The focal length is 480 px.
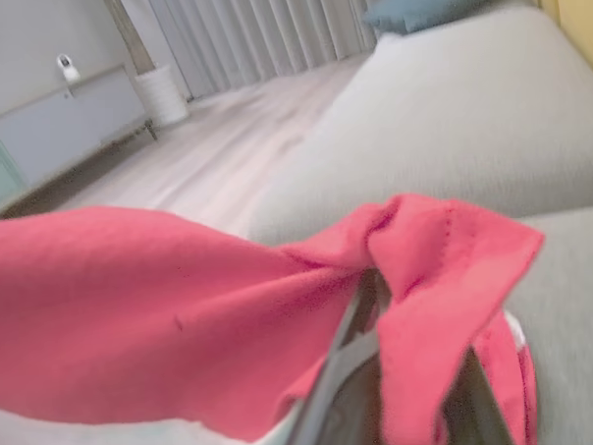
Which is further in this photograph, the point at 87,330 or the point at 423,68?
the point at 423,68

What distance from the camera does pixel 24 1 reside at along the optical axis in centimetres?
302.5

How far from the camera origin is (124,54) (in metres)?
3.540

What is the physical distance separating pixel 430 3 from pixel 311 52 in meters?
2.426

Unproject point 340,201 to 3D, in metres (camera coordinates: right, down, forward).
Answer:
(0.058, -0.027, 0.639)

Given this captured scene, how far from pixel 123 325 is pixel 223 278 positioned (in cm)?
2.7

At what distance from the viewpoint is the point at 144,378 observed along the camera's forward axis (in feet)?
0.416

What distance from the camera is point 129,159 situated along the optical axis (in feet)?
10.178

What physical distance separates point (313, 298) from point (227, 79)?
4252 millimetres

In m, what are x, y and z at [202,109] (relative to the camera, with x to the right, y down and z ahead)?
(-0.665, -0.827, 3.778)

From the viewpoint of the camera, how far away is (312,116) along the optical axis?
2.528 metres

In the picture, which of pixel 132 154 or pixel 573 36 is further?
pixel 132 154

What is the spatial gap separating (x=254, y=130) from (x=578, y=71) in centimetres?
206.6

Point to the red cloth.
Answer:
(445,264)

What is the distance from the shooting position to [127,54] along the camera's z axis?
11.601ft

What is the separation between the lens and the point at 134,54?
348.0cm

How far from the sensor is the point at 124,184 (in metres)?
2.625

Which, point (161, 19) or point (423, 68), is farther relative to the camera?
point (161, 19)
